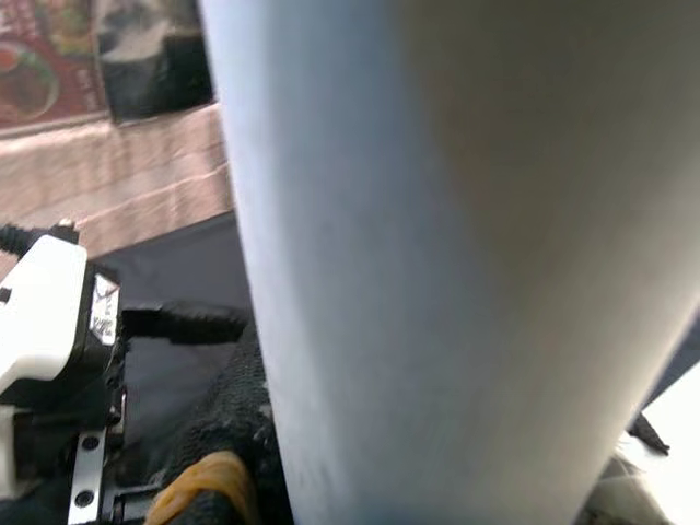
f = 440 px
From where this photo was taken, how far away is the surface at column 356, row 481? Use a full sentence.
From the viewpoint of this photo, the surface at column 356, row 481 is 6.4 cm away.
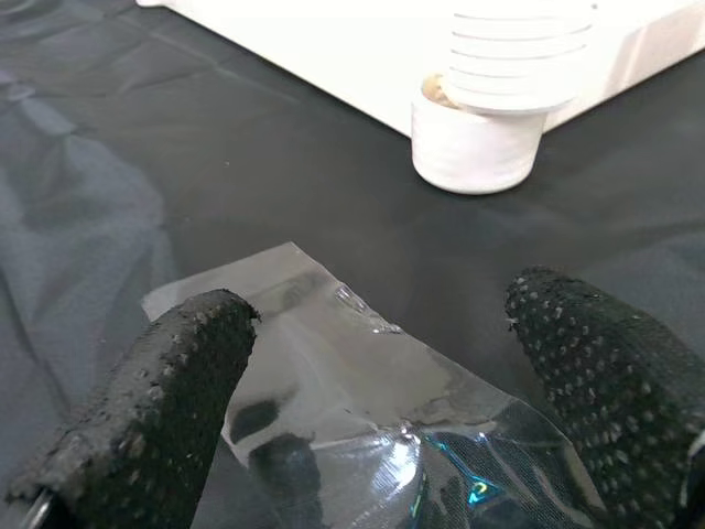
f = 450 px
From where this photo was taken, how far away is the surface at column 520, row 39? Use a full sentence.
From the viewpoint of this photo, the surface at column 520, row 39 is 13.9 cm away.
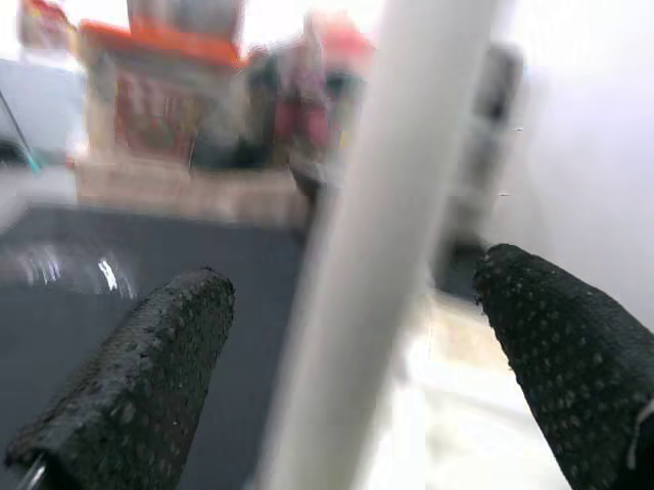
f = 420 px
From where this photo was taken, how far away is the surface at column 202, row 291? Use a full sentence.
From the viewpoint of this photo, the surface at column 202, row 291 is 8.5 cm away.
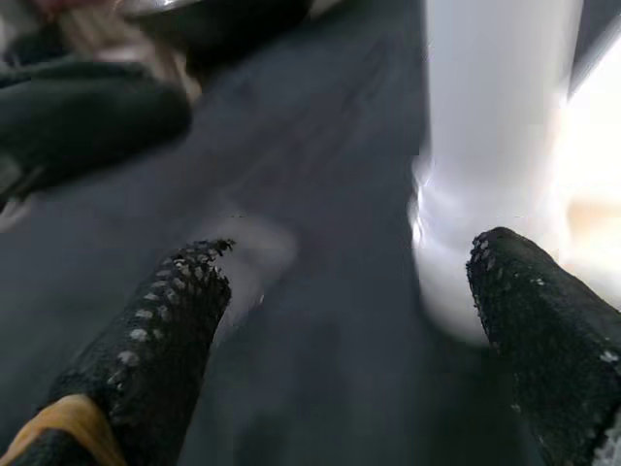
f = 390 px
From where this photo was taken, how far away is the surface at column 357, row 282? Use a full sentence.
From the viewpoint of this photo, the surface at column 357, row 282 is 19.5 cm away.
